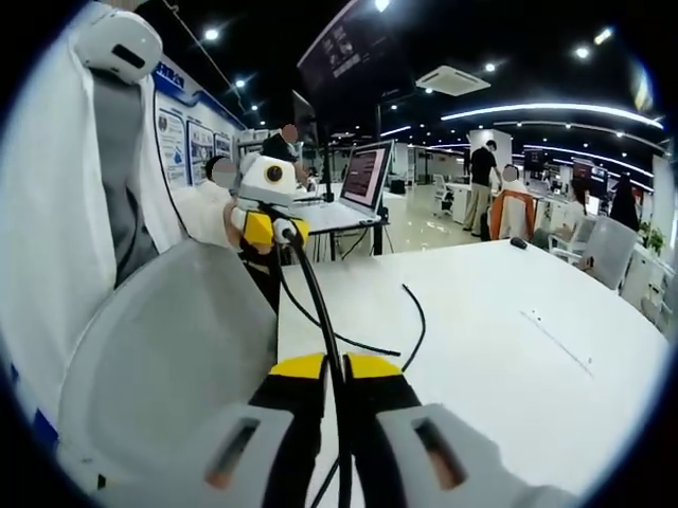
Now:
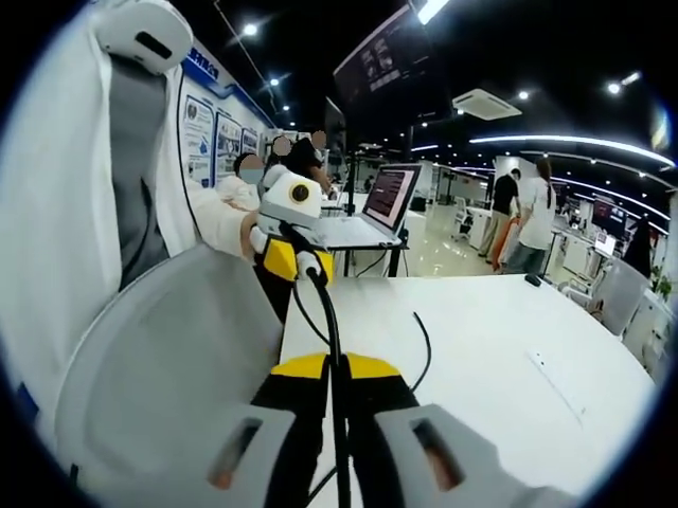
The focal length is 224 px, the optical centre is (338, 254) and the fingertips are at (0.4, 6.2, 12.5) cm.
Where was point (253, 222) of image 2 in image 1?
[233, 205]
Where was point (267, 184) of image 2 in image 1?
[242, 171]
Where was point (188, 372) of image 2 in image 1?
[185, 364]
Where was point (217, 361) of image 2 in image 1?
[212, 352]
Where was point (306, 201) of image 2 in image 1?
[281, 181]
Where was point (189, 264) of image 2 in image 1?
[178, 257]
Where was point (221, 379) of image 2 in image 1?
[219, 370]
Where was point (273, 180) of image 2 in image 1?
[248, 166]
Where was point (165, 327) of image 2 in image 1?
[161, 320]
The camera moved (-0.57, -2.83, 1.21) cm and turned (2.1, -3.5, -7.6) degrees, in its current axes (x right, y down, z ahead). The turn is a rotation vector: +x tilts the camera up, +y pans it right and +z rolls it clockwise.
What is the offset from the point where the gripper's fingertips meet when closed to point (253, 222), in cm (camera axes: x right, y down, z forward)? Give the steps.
Same point in image 1: (233, 205)
Lens distortion: too large to triangulate
Depth ≈ 28.9 cm
Right of the camera ≈ -11.6 cm
Down from the camera ≈ -4.4 cm
From the fingertips = (right, down, depth) − fingertips = (-11.6, -4.4, 28.9) − (0.4, 6.2, 12.5) = (-12.0, -10.6, 16.4) cm
If I closed now, would that point be between the fingertips? no
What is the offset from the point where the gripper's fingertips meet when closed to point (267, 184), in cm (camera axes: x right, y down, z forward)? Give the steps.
Same point in image 1: (242, 171)
Lens distortion: too large to triangulate
Depth ≈ 27.5 cm
Right of the camera ≈ -9.4 cm
Down from the camera ≈ -9.3 cm
From the fingertips = (right, down, depth) − fingertips = (-9.4, -9.3, 27.5) − (0.4, 6.2, 12.5) = (-9.8, -15.5, 15.0) cm
If I closed now, would that point be between the fingertips? no
